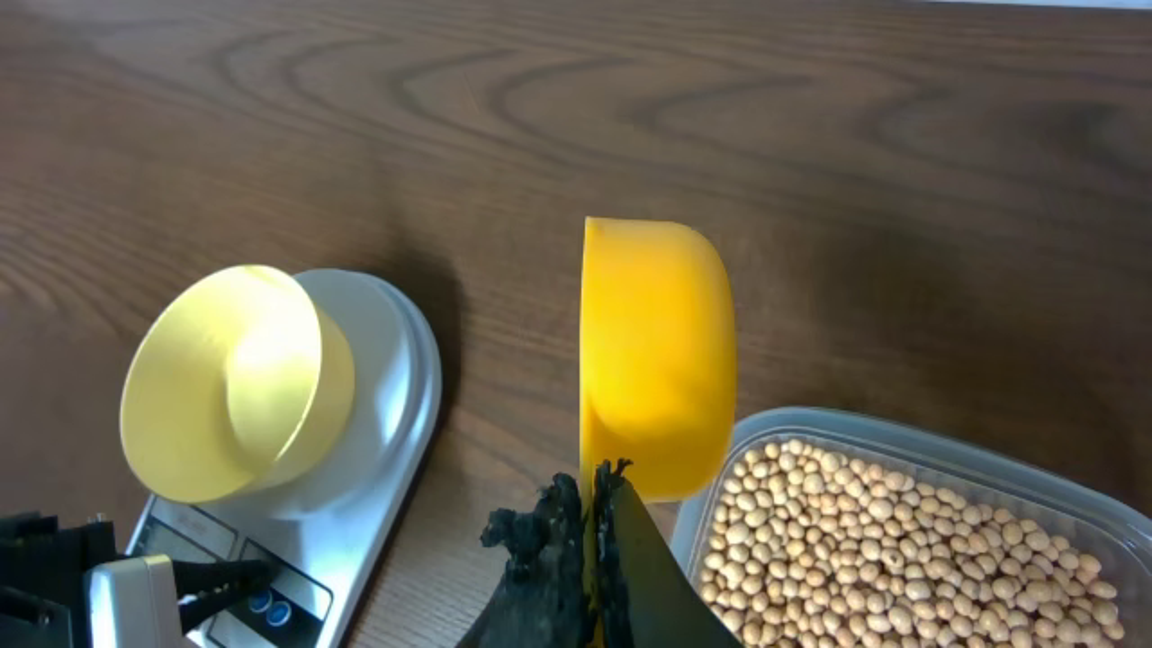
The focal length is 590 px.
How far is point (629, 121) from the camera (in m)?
0.371
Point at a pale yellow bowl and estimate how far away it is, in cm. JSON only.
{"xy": [242, 380], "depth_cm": 33.2}
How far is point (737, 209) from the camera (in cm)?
33.1
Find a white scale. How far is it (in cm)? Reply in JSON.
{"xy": [310, 524], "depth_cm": 31.0}
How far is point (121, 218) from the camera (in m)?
0.470
